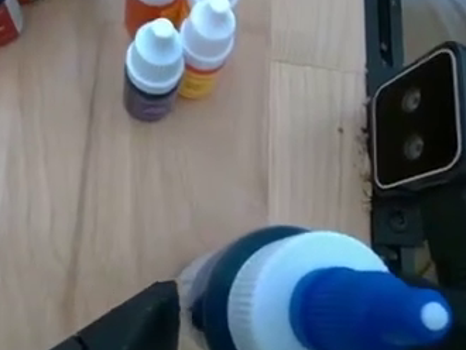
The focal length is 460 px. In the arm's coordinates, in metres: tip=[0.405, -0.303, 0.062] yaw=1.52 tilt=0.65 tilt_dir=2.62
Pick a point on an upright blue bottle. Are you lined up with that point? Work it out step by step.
Upright blue bottle: pixel (311, 314)
Going straight down, the gripper lands at: (283, 289)
Error right in the image ≈ -0.014 m (as if seen from straight overhead; perspective puts the point's pixel right of the landing spot)
Error up in the image ≈ -0.006 m
Image right, in the arm's axes = (cos(yaw), sin(yaw)) = (cos(1.52), sin(1.52)) = (0.051, 0.999)
Image up, in the arm's axes = (-sin(yaw), cos(yaw)) = (-0.999, 0.051)
Move = error right × image right + error up × image up = -0.014 × (0.051, 0.999) + (-0.006) × (-0.999, 0.051) = (0.005, -0.014) m
Target = tip + move = (0.405, -0.303) + (0.005, -0.014) = (0.410, -0.317) m
Distance to move = √(0.005² + (-0.014)²) = 0.015 m
Lined up (within 0.02 m)? 0.015 < 0.02, so yes
